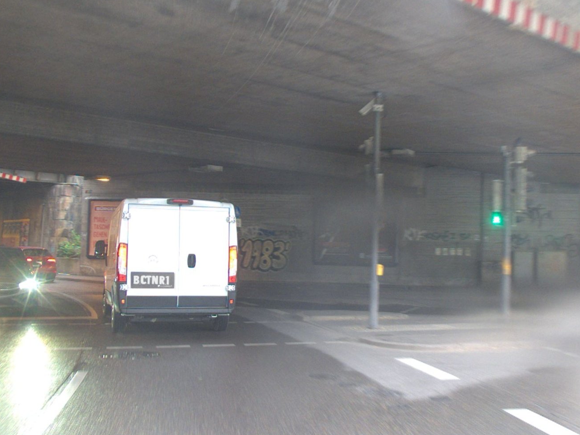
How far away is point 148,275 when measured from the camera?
37.3 ft

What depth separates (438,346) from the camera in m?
10.4

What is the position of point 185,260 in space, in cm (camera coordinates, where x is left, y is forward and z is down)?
(169, 1156, 65)

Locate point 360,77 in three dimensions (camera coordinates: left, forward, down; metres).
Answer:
(-1.23, 12.53, -2.33)

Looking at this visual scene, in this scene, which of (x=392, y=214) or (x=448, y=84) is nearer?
(x=448, y=84)

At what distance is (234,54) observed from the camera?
11.4 meters

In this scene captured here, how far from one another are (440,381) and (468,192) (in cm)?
2410

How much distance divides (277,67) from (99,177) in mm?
21074

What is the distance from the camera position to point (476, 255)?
101 ft

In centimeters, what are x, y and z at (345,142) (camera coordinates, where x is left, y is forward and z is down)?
(-159, 2064, -207)

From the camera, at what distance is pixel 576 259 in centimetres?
2966

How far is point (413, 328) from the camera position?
13.2m

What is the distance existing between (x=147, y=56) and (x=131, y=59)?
342 millimetres

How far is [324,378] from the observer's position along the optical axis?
7.85 meters

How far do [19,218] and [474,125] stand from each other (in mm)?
31257

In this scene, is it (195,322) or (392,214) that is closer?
(195,322)

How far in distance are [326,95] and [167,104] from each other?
12.7 feet

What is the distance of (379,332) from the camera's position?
41.1 ft

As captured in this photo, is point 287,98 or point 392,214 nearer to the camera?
point 287,98

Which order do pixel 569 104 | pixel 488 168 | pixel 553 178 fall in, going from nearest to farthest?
pixel 569 104, pixel 488 168, pixel 553 178

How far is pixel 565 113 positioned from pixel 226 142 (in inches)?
496

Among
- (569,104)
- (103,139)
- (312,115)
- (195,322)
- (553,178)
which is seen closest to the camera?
(195,322)

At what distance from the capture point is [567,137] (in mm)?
18001
